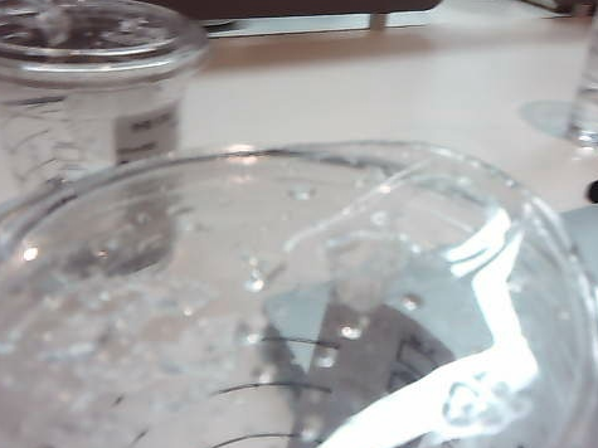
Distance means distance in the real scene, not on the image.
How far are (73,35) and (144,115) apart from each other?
4.2cm

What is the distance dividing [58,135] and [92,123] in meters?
0.01

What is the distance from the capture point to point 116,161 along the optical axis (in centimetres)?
23.9

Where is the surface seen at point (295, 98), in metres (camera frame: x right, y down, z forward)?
(-0.003, -0.113, 0.523)

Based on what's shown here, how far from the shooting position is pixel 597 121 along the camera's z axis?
0.44 m

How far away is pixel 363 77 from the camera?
0.59 metres

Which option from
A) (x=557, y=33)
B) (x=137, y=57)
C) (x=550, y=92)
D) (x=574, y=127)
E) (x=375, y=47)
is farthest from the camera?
(x=557, y=33)

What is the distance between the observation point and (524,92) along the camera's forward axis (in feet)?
1.93

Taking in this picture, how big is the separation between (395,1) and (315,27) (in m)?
0.10

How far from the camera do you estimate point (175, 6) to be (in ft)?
1.92

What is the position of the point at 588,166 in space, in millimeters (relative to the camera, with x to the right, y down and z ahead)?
(228, -45, 439)

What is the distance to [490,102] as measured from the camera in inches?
21.79

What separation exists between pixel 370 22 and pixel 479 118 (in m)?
0.28

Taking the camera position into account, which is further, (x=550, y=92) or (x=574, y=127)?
(x=550, y=92)

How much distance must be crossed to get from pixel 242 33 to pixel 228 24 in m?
0.02

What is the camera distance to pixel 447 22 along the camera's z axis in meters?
0.84

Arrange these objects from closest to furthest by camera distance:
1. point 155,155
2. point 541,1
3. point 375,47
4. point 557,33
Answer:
point 155,155, point 375,47, point 557,33, point 541,1

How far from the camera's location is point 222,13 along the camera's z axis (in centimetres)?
61.0

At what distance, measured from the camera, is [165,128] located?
243 mm

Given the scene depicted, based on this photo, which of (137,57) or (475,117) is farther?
(475,117)

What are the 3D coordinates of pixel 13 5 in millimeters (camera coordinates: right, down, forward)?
(-115, -88, 244)

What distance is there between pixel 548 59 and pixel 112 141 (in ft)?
2.06

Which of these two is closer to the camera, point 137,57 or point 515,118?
point 137,57
